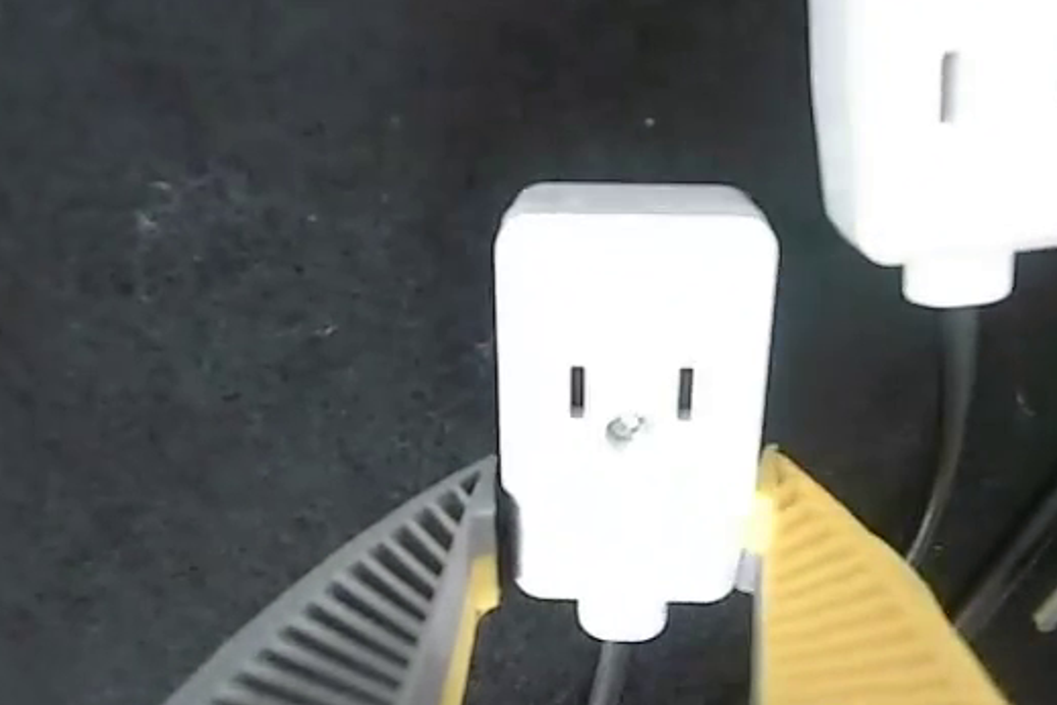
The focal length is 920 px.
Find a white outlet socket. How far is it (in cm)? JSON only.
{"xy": [636, 398], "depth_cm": 9.9}
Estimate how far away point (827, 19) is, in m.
0.091
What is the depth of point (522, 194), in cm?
10.1
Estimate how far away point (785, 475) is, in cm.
11.5
